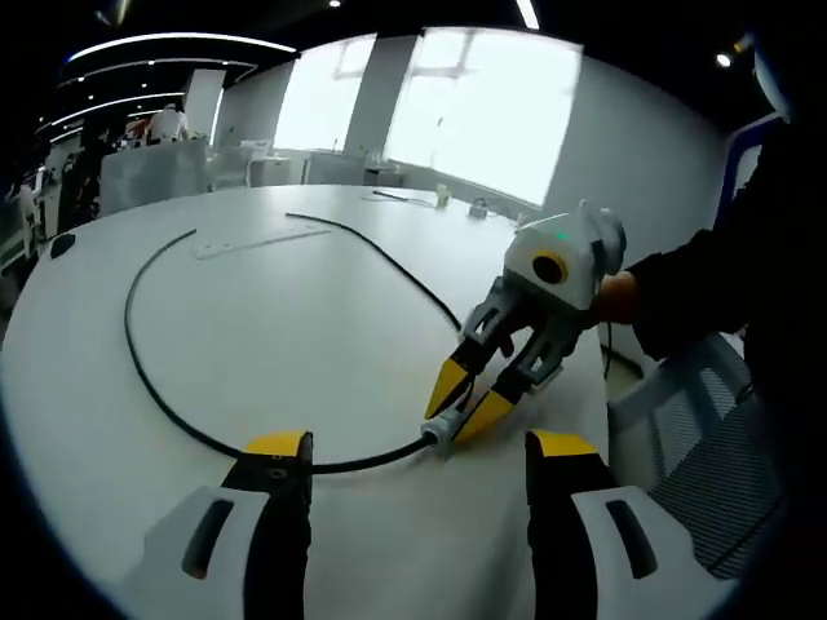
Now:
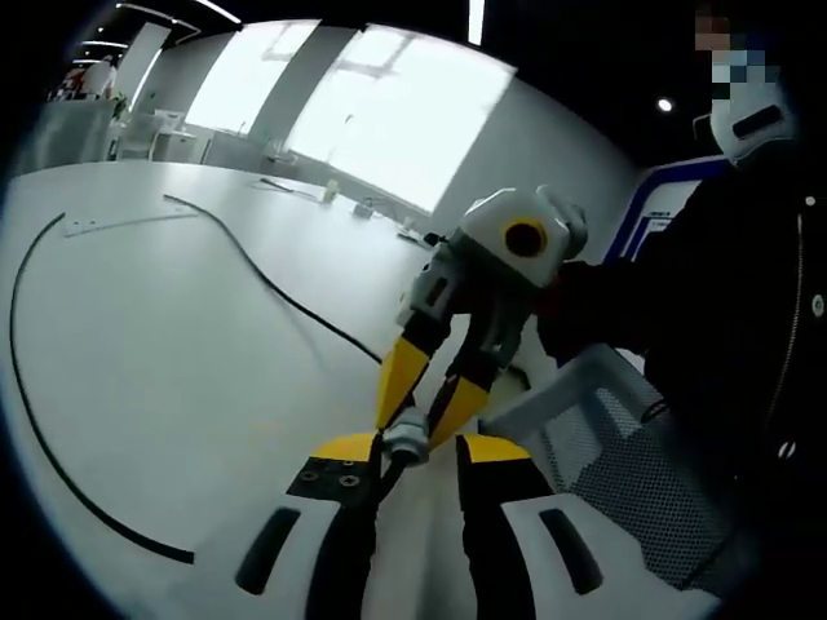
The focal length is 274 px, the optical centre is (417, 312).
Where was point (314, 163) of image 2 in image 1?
[418, 169]
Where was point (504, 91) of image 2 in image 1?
[579, 71]
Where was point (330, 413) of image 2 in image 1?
hidden
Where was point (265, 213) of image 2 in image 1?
[386, 222]
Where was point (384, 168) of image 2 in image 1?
[487, 166]
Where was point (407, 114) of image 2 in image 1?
[495, 109]
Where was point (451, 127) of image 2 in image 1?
[541, 116]
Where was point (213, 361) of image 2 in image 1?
[386, 357]
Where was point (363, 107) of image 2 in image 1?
[451, 109]
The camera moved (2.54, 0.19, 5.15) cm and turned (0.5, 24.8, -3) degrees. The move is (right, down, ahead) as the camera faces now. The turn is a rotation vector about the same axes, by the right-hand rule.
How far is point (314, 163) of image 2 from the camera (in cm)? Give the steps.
Match in image 1: (418, 169)
Lens distortion: too large to triangulate
Depth ≈ 225.3 cm
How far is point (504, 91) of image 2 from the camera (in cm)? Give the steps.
Match in image 1: (579, 71)
Lens distortion: too large to triangulate
Depth ≈ 180.5 cm
